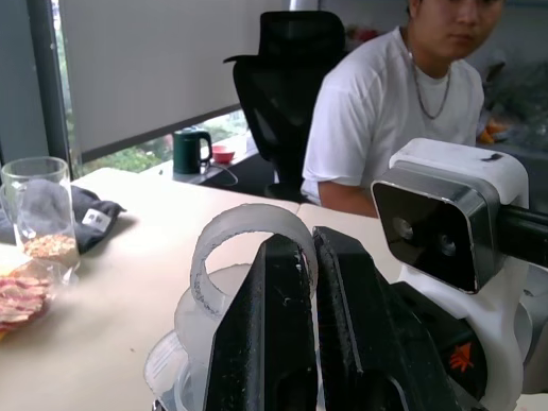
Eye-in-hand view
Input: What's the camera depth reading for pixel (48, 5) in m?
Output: Pixel (48, 5) sits about 0.835 m away.
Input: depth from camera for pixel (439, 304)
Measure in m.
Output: It's roughly 0.161 m from the lens.
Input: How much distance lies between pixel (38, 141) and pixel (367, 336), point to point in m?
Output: roughly 1.013 m
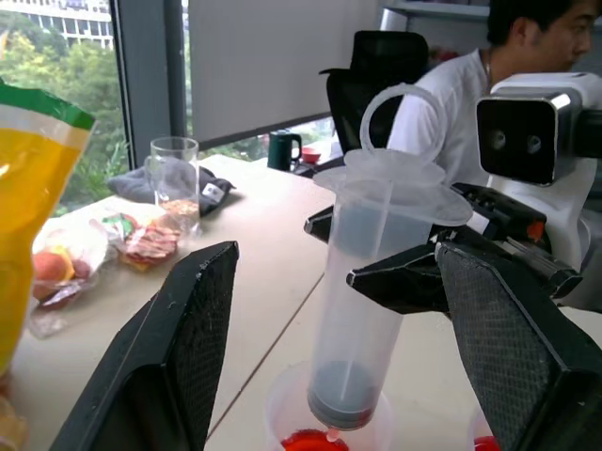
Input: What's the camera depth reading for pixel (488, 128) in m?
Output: Pixel (488, 128) sits about 0.174 m away.
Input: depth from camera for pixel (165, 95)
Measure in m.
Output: It's roughly 0.968 m from the lens.
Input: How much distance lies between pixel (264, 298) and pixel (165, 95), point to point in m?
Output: roughly 0.762 m
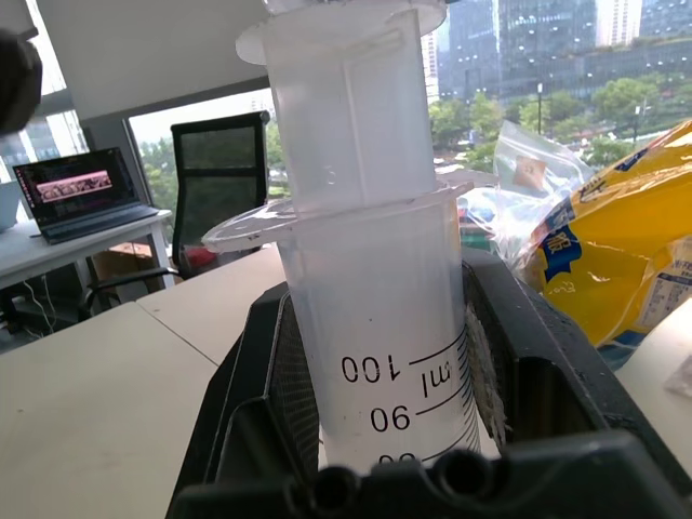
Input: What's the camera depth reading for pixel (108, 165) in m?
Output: Pixel (108, 165) sits about 1.076 m away.
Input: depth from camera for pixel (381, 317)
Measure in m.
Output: It's roughly 0.077 m from the lens.
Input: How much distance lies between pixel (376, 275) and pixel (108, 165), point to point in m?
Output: roughly 1.187 m
